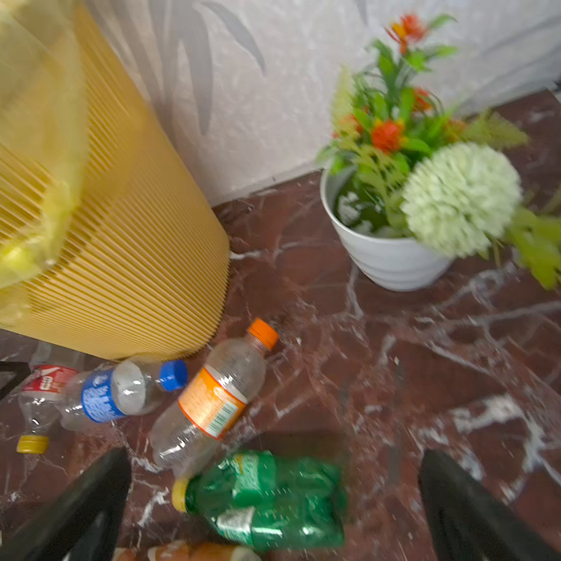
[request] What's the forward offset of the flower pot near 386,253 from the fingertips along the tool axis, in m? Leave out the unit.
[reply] 0.172
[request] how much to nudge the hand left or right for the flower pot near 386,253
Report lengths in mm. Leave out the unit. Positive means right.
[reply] +95
